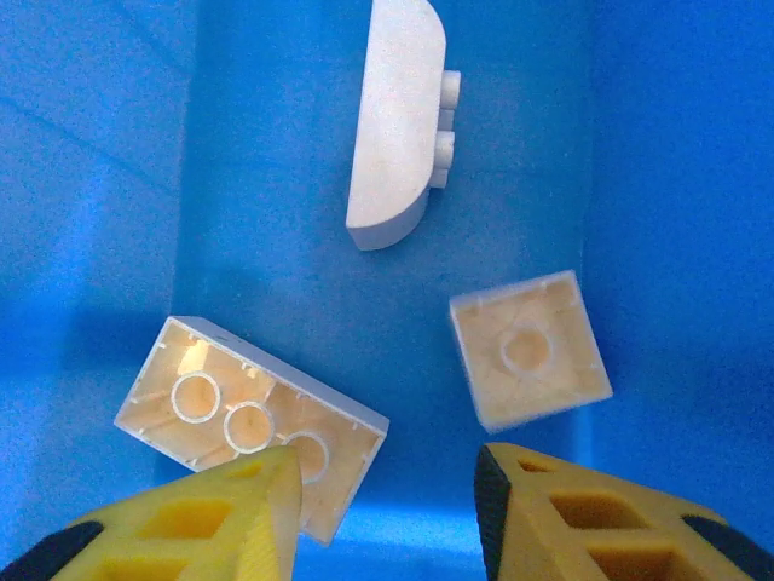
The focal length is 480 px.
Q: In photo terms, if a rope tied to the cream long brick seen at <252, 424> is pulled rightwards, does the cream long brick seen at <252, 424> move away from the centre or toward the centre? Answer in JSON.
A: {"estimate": "toward the centre"}
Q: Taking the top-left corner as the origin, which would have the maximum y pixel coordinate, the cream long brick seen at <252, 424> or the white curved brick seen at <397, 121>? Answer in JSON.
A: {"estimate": "the cream long brick"}
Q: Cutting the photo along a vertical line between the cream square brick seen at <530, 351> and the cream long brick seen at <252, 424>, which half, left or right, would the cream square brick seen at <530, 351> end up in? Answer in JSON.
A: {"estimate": "right"}
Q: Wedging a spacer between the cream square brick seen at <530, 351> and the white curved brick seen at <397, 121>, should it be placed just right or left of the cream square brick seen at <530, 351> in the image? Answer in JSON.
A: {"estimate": "left"}
